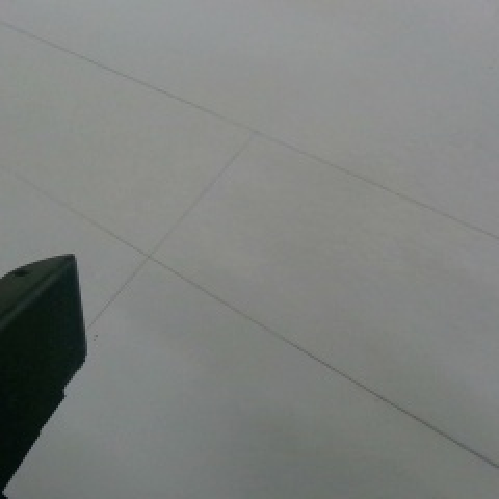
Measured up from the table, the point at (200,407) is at 0.0 cm.
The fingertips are 8.5 cm off the table.
